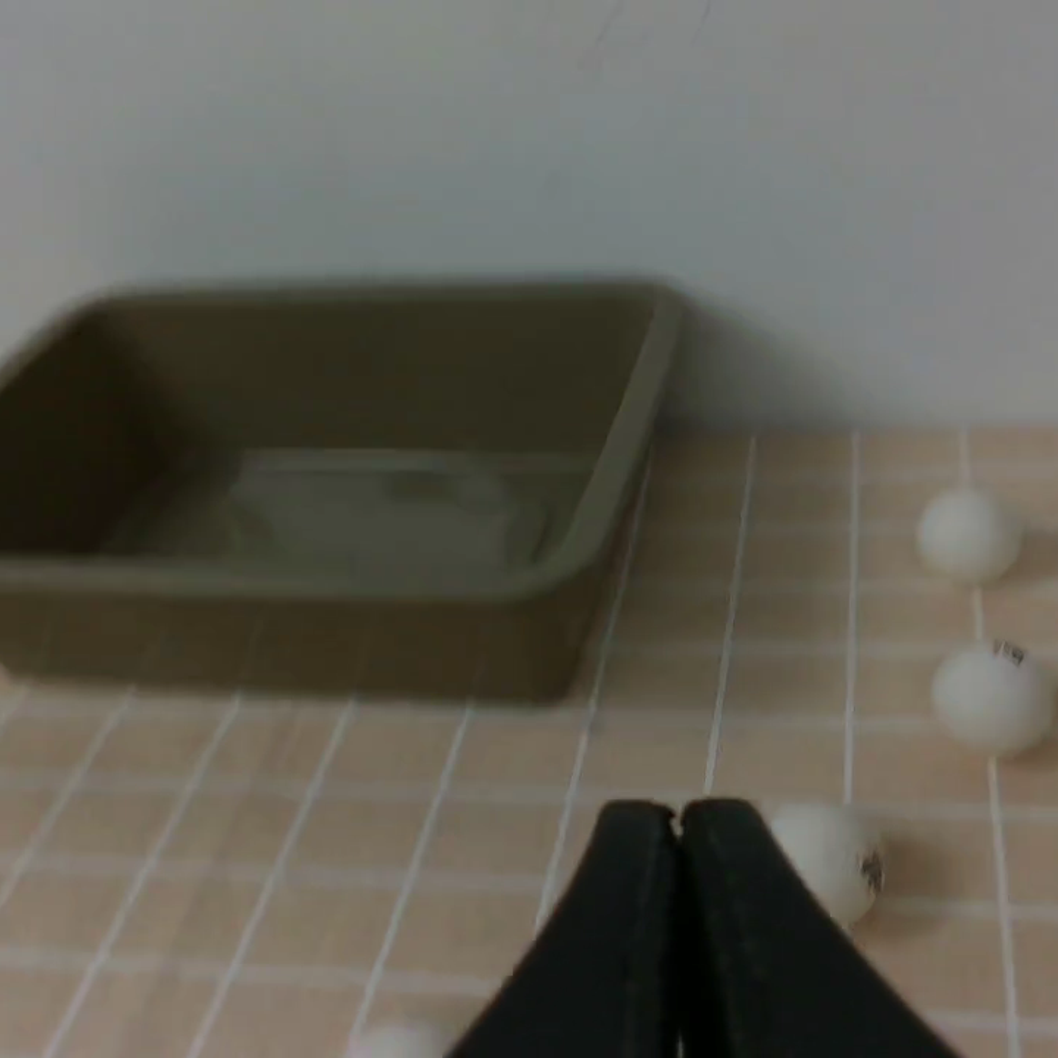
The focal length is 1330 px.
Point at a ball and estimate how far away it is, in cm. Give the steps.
Position in the image: (835, 858)
Edges: (804, 803), (873, 906)
Size in pixels = √((873 - 804)² + (906 - 803)²) = 124 px
True size ≈ 3.5 cm
Depth = focal length × true size / size in pixels = 1330 × 3.5 / 124 = 37.5 cm
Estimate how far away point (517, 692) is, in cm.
49.0
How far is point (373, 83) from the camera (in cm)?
56.3
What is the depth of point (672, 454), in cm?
62.2
